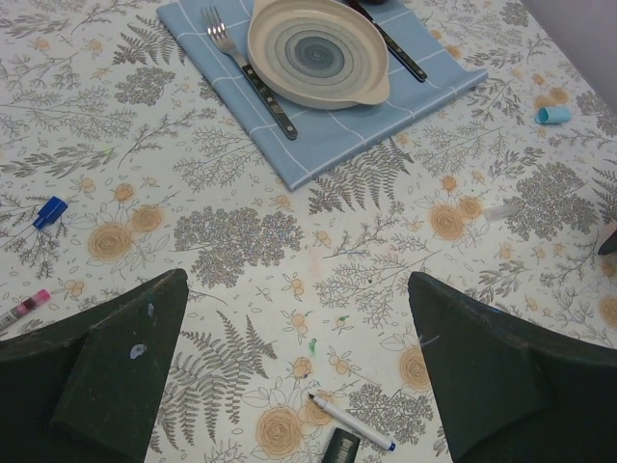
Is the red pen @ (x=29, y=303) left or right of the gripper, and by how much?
left by 23.6 centimetres
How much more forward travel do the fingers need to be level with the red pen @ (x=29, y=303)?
7.9 centimetres
